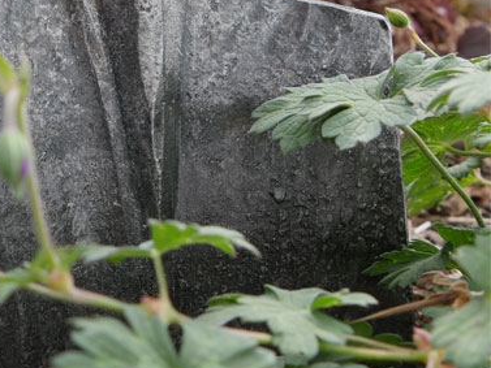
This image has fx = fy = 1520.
How far back from the lens is the lobed green leaf at pixel (291, 316)? Answer in a sentence.
The camera sees the lobed green leaf at pixel (291, 316) at a depth of 416 mm.

